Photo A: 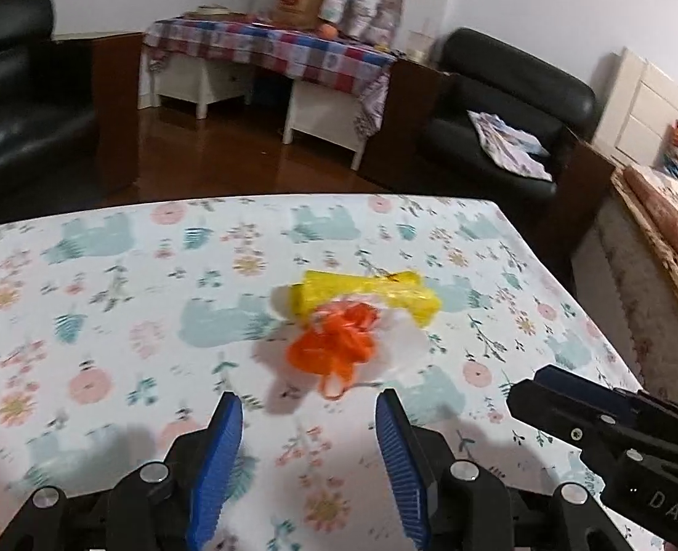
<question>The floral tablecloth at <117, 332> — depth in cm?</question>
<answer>18.7</answer>
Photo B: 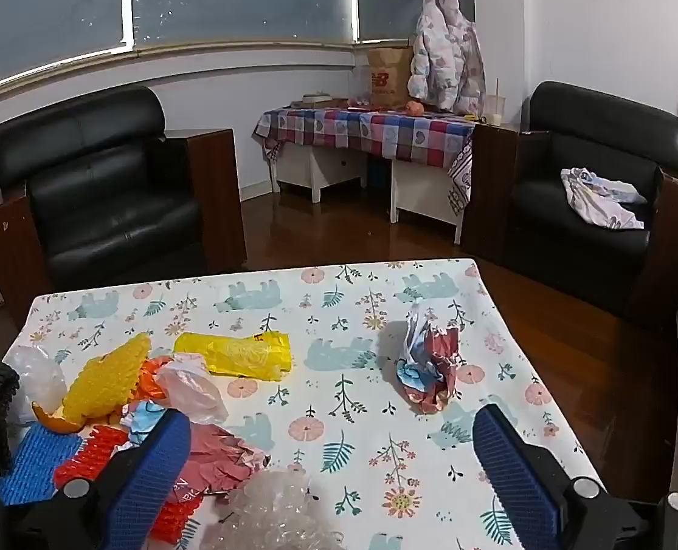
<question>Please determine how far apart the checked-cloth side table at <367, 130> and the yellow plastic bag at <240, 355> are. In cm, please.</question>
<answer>158.2</answer>
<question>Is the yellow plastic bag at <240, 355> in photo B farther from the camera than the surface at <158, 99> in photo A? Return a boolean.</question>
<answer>False</answer>
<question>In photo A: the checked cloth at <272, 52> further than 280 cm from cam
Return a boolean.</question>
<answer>False</answer>
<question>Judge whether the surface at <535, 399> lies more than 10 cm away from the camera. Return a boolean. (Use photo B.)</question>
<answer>True</answer>
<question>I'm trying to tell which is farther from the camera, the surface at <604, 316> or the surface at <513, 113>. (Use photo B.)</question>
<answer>surface at <513, 113></answer>
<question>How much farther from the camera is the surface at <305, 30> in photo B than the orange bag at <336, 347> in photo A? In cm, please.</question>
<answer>186.2</answer>
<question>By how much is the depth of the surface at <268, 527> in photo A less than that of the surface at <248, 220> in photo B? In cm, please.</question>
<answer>181.0</answer>
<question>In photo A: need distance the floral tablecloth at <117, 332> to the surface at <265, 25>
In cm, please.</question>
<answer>181.8</answer>
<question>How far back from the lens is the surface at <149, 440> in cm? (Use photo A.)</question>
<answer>14.9</answer>
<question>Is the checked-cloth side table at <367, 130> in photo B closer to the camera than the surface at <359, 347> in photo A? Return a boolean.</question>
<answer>False</answer>
